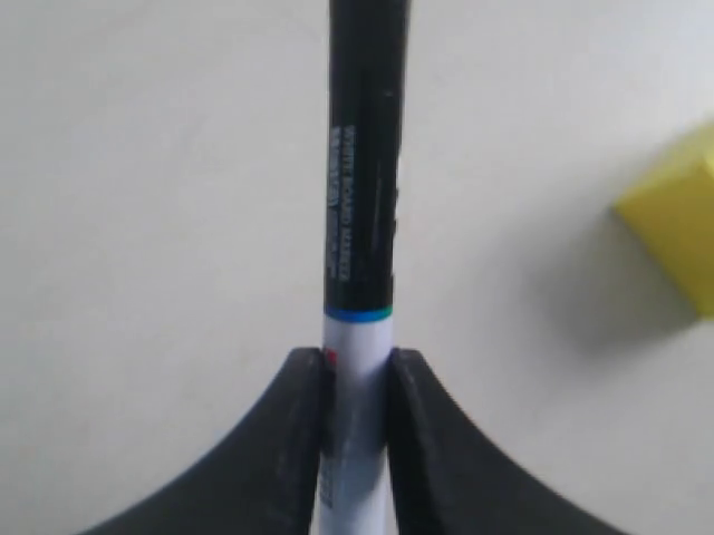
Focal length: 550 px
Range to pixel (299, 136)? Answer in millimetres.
233
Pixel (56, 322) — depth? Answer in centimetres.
21.5
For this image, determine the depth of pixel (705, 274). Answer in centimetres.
20.8
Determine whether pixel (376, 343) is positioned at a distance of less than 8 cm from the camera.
no
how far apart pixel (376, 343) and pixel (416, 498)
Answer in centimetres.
3.2
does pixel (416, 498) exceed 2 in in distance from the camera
yes
